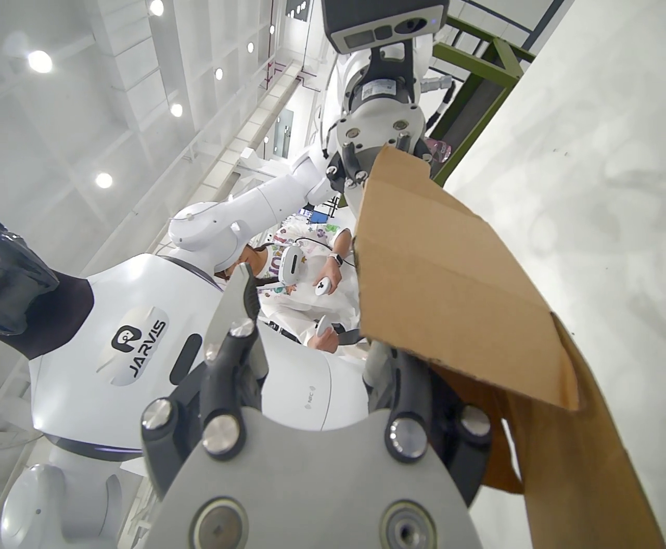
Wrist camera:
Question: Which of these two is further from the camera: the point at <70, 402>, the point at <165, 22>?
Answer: point at <165, 22>

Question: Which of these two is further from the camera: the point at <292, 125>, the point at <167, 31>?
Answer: point at <292, 125>

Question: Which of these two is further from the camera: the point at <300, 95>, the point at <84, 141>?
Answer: point at <300, 95>

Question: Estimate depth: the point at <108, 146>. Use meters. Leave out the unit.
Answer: 3.73

